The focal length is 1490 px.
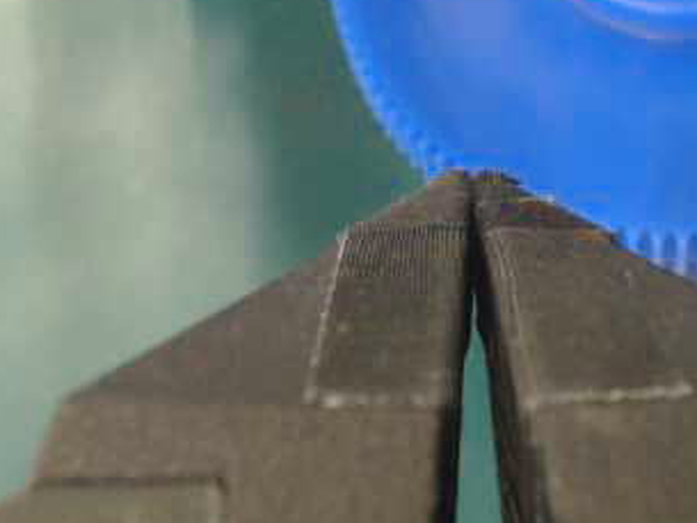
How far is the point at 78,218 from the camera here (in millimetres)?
350

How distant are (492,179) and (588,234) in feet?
0.083

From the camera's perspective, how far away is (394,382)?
100 mm

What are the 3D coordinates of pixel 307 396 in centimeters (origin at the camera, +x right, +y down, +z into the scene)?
(-0.3, 0.9, 9.7)

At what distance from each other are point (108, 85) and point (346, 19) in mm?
85

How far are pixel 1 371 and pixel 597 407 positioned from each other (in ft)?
0.853

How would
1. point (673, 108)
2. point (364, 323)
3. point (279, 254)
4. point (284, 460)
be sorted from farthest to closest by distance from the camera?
point (279, 254)
point (673, 108)
point (364, 323)
point (284, 460)

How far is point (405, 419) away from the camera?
96 millimetres

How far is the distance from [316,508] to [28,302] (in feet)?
0.883

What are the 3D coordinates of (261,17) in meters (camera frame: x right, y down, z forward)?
(-0.021, -0.060, 0.364)

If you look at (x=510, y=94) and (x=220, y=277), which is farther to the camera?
(x=220, y=277)

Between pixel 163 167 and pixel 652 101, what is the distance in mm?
122

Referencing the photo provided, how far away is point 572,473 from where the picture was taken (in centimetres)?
8.9

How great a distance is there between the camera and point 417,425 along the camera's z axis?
9.5cm

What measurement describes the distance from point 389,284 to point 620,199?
168 mm

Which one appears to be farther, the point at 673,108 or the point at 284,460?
the point at 673,108

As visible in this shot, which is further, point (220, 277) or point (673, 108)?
point (220, 277)

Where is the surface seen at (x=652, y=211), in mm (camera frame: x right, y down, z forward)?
(57, -9, 277)

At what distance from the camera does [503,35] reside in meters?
0.295

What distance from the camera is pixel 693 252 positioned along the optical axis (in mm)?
277

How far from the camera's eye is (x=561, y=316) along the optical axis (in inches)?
4.36

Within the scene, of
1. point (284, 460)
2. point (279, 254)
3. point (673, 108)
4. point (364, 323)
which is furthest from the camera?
point (279, 254)

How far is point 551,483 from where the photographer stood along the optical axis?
88 millimetres
